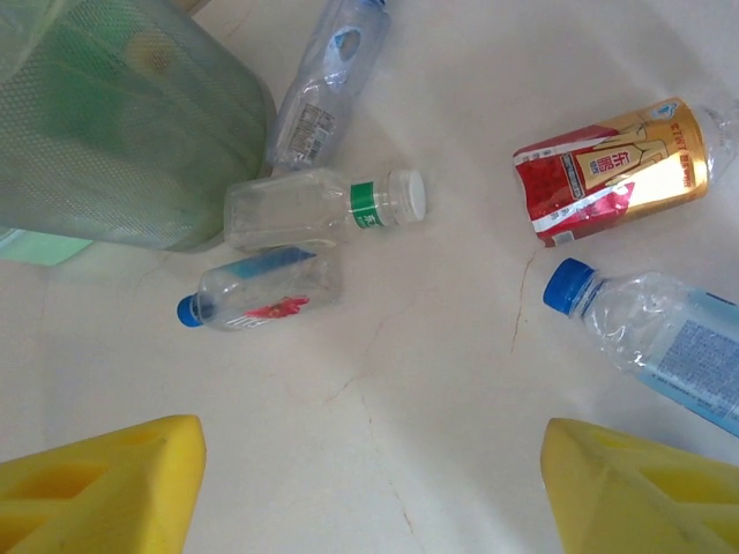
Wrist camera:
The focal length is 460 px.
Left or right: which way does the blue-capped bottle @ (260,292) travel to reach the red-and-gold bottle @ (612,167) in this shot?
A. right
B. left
A.
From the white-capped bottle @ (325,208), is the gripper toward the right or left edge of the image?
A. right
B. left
A.
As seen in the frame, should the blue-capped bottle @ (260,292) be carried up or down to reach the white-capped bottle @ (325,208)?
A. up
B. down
A.
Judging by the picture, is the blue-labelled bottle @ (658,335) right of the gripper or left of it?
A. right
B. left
A.
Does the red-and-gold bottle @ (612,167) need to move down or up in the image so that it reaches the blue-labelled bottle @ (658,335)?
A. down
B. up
A.
